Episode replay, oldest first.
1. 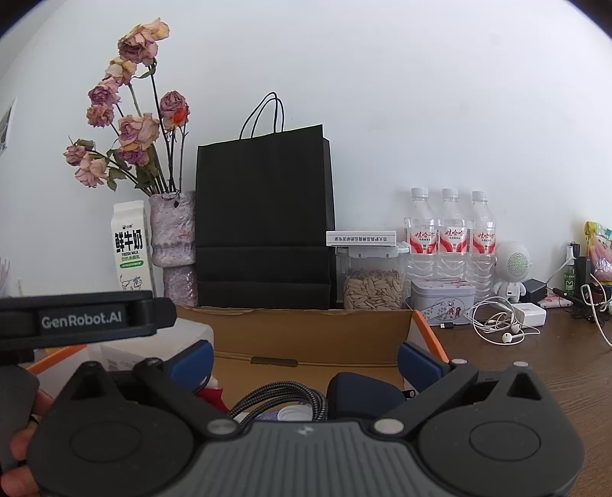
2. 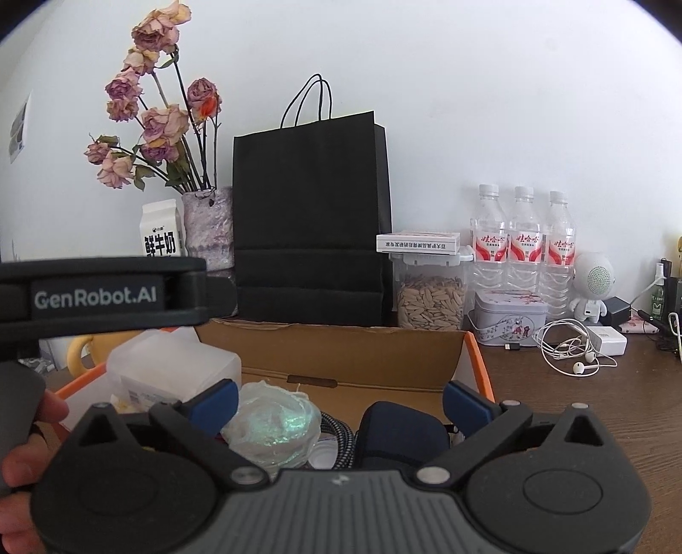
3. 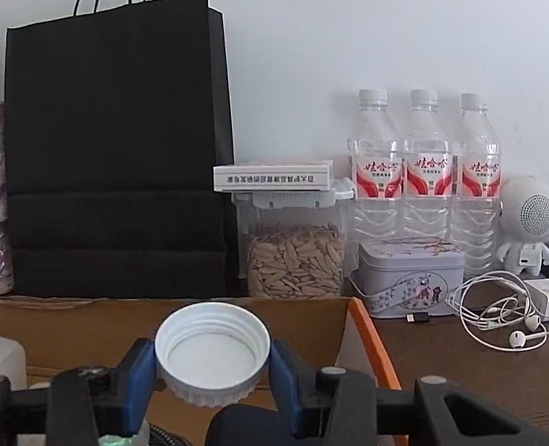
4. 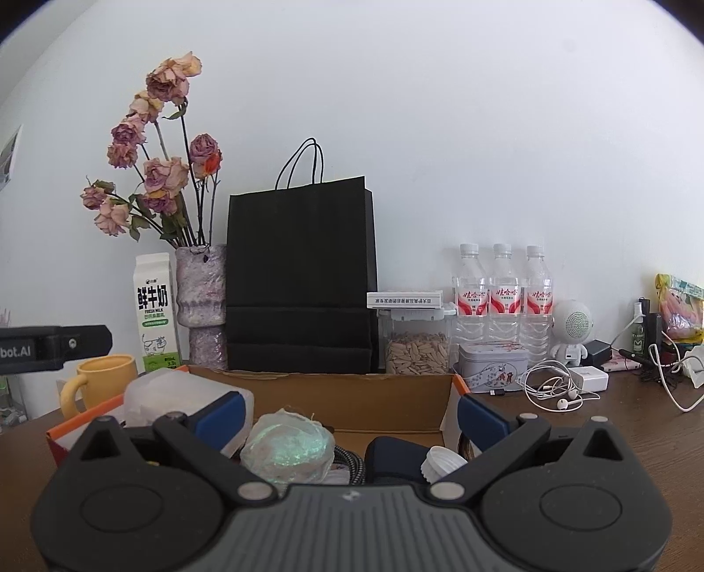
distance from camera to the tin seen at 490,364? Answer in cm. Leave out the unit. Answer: 44.5
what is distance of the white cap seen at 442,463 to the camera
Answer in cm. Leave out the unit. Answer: 20.8
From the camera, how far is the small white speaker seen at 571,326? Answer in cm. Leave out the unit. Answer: 47.5
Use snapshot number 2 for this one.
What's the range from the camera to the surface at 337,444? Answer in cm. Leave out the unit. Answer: 20.3
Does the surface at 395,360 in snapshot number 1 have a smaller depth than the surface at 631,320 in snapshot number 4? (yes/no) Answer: Yes.
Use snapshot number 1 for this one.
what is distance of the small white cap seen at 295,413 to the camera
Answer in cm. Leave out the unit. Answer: 19.0
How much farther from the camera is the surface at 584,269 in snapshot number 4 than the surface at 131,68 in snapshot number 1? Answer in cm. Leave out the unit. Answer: 14.4
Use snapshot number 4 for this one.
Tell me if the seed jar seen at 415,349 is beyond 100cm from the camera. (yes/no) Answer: No.
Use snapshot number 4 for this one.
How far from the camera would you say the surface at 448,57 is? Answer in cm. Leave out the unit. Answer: 49.6
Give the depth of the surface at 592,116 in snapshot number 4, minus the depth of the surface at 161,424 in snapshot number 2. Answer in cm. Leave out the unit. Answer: 38.2
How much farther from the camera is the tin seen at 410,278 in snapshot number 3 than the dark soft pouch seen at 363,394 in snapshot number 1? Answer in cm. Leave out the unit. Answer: 23.3
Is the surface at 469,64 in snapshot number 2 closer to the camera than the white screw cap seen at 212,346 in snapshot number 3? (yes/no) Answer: No.
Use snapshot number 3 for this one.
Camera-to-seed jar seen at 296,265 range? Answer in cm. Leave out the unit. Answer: 44.9
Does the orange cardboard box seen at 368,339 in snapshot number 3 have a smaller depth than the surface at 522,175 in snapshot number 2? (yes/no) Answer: Yes.
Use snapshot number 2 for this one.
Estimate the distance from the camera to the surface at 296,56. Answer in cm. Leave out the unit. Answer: 46.9
